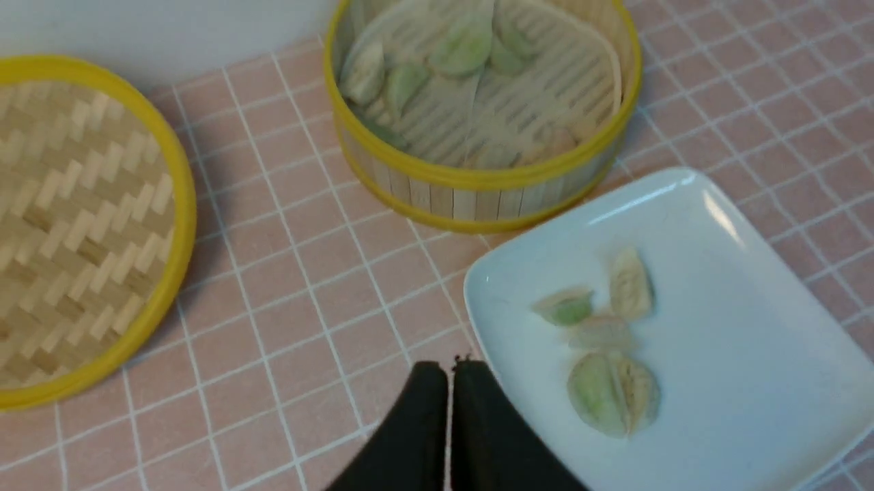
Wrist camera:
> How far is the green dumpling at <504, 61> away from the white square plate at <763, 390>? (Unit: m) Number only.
0.331
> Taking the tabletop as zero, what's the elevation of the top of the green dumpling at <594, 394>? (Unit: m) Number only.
0.027
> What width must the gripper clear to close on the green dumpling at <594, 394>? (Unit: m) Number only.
0.034
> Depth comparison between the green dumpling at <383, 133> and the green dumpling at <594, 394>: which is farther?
green dumpling at <383, 133>
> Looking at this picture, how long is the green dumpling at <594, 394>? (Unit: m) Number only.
0.055
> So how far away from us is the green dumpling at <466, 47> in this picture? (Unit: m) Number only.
0.533
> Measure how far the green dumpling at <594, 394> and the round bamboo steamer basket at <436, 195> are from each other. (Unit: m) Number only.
0.184
